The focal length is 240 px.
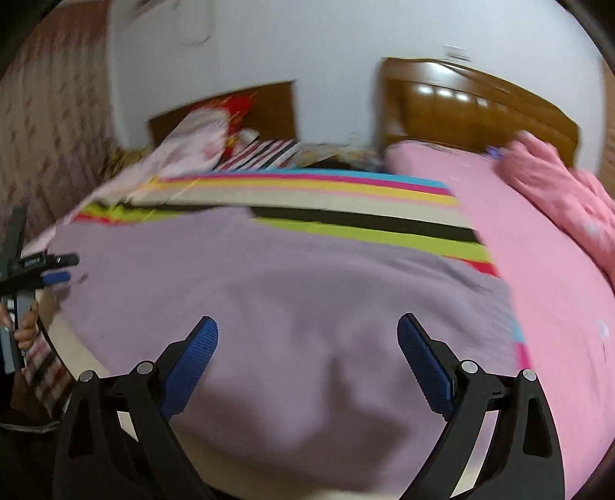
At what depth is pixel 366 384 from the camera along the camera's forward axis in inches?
6.12

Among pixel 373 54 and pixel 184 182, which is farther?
pixel 373 54

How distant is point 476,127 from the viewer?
1097mm

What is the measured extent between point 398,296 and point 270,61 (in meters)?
1.790

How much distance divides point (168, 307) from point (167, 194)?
16.12 inches

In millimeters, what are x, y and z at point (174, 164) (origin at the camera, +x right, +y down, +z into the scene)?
(-772, -520, 1132)

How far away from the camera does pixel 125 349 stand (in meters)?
0.179

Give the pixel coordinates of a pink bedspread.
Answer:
[557,288]

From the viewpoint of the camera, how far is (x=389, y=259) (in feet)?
0.847

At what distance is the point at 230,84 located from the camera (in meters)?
1.406

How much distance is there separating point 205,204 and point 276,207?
155mm

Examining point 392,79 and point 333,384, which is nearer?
point 333,384

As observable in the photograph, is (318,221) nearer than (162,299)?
No

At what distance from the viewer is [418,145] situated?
1.130 m

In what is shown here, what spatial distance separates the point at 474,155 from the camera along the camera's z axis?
107.3 centimetres

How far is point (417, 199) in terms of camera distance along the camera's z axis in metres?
0.414

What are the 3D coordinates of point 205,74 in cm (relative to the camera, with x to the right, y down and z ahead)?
(-82.9, -144.4, 135.5)

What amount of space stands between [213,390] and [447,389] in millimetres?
167
